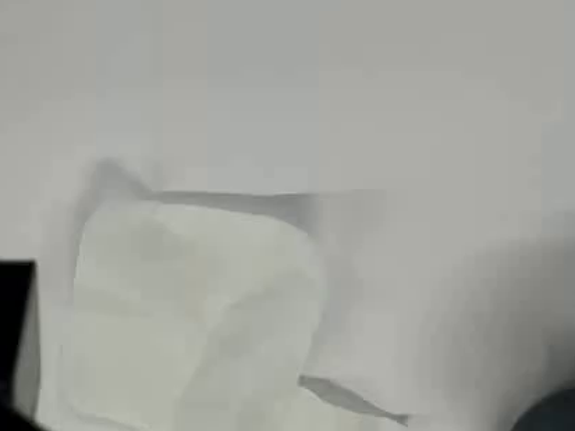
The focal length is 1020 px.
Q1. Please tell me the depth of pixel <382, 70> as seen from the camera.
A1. 478 millimeters

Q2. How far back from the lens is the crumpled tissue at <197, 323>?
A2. 495 millimeters

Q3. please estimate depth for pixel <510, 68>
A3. 479 millimeters

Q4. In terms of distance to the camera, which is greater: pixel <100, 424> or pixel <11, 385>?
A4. Pixel <100, 424>

